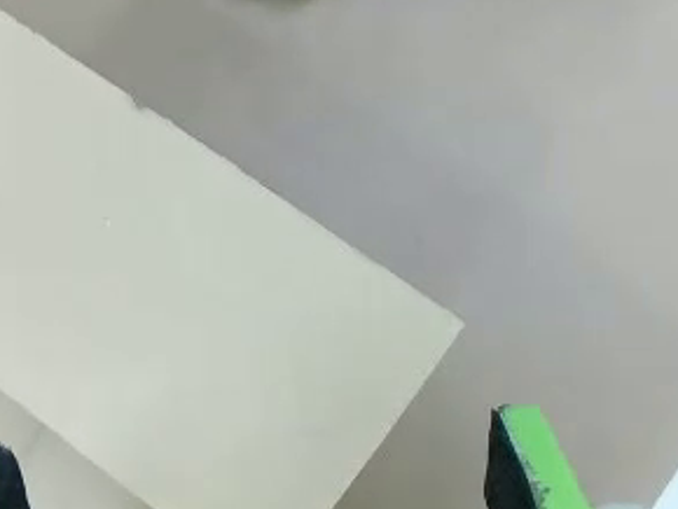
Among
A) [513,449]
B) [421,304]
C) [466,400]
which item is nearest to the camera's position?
[513,449]

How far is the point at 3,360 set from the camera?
0.300m

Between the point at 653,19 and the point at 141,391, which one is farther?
the point at 653,19

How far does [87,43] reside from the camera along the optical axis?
0.416 meters

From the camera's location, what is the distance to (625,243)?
16.08 inches

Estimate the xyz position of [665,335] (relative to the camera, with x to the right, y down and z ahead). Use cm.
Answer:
(16.5, 4.1, 40.6)

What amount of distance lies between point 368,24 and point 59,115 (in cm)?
17.9

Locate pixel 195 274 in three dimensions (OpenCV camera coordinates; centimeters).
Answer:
(-5.1, 0.7, 29.6)

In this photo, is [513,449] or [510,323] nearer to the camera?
[513,449]

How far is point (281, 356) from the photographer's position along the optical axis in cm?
29.5

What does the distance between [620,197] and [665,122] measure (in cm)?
4.7

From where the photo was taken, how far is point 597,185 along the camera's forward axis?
0.410 meters

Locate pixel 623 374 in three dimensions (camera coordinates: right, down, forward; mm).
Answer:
(143, 60, 405)

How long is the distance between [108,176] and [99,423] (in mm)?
92

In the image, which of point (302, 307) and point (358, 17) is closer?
point (302, 307)

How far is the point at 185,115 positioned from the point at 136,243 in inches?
5.28

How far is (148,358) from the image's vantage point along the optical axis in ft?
0.976

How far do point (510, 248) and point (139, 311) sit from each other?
19.3 cm

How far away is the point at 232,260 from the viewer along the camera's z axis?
0.295 m

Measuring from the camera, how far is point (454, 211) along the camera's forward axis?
41.0cm

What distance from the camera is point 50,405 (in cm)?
29.9

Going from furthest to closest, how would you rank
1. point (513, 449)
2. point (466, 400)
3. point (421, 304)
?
point (466, 400) → point (421, 304) → point (513, 449)

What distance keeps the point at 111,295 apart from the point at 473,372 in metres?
0.188
